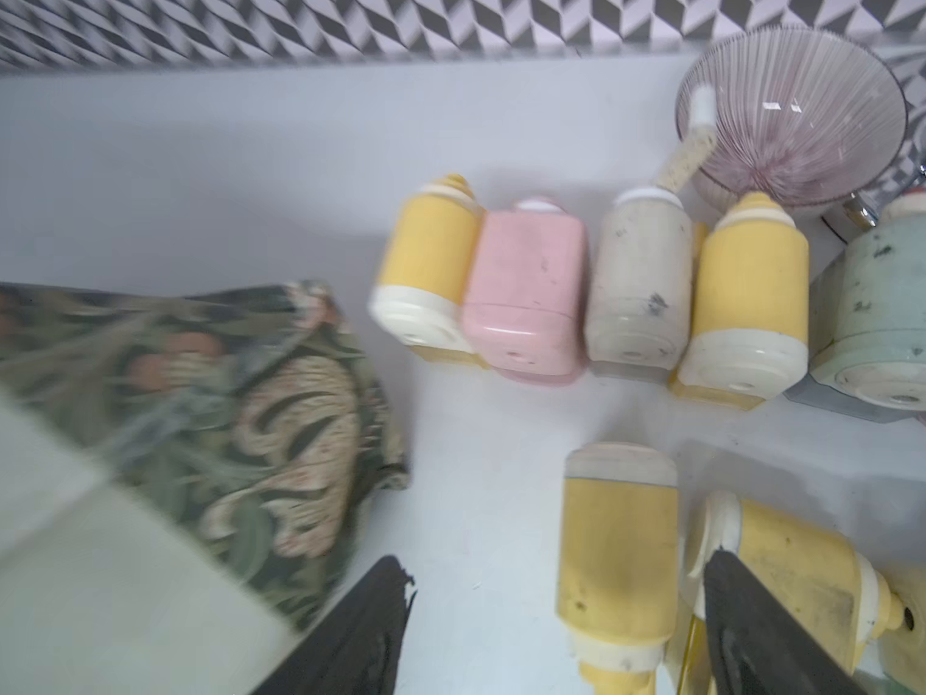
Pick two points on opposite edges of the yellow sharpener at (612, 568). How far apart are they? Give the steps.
Actual span ≈ 4.6 cm
Opposite edges: (559, 565), (679, 573)
Apparent span = √((679 - 559)² + (573 - 565)²) = 120 px
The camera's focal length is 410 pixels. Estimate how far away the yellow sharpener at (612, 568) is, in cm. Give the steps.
Depth = focal length · actual span / apparent span = 410 · 4.6 / 120 = 15.7 cm
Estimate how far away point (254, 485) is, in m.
0.15
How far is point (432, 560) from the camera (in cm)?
23.0
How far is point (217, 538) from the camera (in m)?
0.14
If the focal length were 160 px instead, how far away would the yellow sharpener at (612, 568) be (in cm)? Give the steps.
Depth = focal length · actual span / apparent span = 160 · 4.6 / 120 = 6.1 cm
